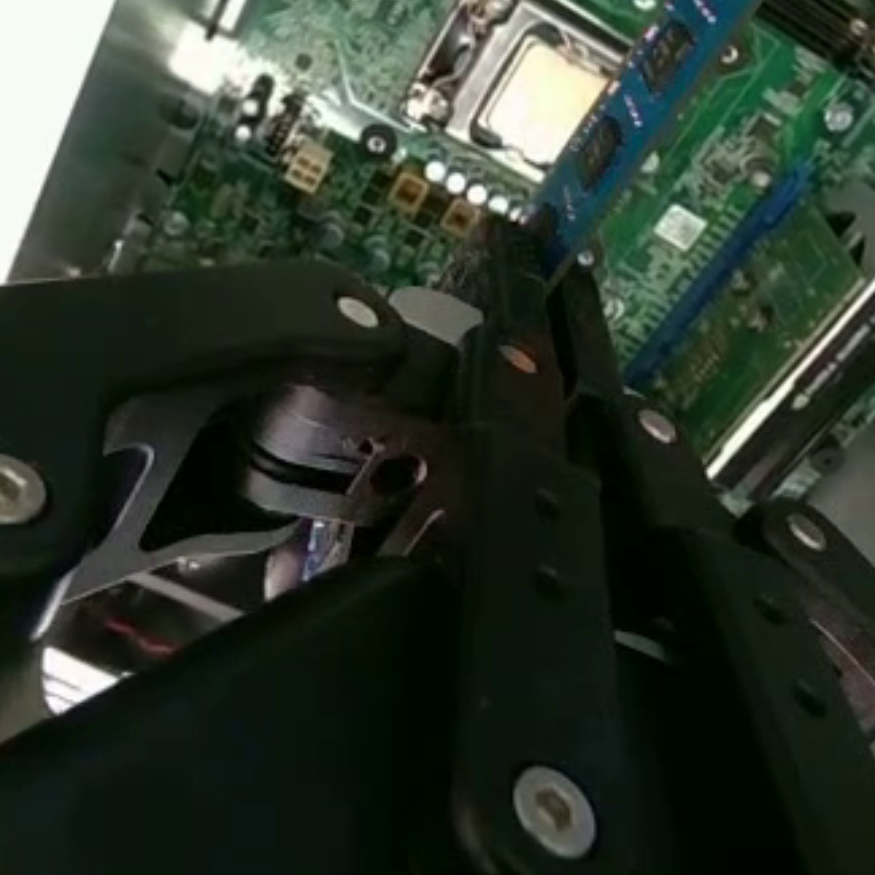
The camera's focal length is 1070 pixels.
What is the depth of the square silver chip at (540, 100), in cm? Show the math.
Physical size ~ 3.5 cm
Opposite edges: (510, 151), (573, 47)
Size in pixels = sqrt((573 - 510)**2 + (151 - 47)**2) = 122 px
Distance = focal length * physical size / size in pixels = 1070 * 3.5 / 122 = 30.7 cm
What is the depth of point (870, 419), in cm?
36.9
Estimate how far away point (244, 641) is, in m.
0.08
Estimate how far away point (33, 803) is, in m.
0.06
